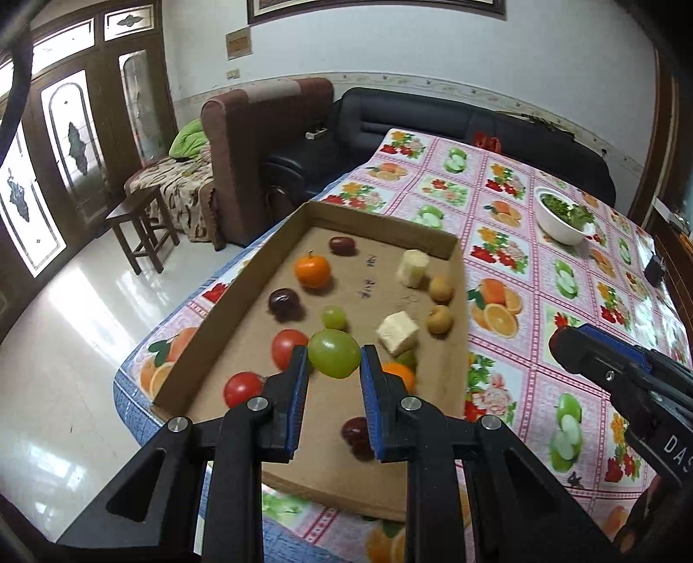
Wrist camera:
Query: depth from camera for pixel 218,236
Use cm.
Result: 155.6 centimetres
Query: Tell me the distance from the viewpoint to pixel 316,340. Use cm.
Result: 11.9 centimetres
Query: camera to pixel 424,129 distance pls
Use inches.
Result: 51.0 inches
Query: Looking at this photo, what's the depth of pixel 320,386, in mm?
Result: 204 millimetres
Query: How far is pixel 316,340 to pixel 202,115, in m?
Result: 1.395 metres
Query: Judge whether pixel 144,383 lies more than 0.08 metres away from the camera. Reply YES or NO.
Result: YES
